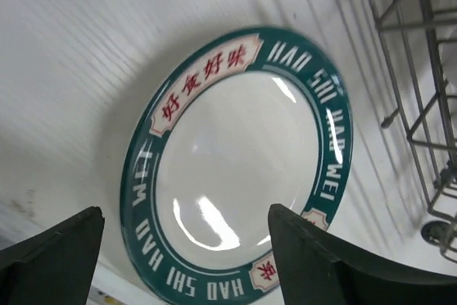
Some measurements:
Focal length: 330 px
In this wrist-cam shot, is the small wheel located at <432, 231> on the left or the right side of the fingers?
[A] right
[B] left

[A]

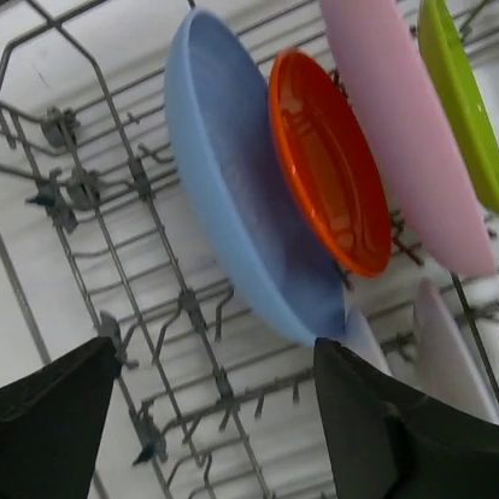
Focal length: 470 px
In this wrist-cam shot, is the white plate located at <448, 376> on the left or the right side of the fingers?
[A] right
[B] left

[A]

